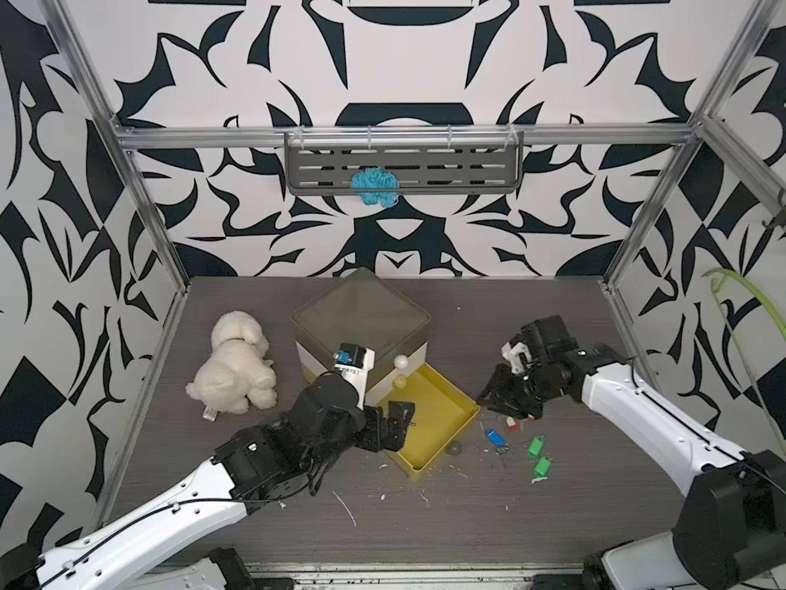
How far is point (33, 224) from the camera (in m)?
0.745
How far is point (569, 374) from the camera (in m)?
0.620
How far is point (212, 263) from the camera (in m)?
1.215
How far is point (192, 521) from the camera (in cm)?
45.1
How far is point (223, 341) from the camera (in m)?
0.980
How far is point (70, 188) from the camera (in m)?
0.836
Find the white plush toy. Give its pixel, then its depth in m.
(239, 368), 0.924 m
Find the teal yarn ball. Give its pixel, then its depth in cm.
(372, 177), 92.7 cm
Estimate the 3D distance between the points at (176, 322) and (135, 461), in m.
0.375
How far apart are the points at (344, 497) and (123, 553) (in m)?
0.488
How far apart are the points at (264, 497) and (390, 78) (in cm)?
78.0
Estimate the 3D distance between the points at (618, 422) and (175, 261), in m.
1.077
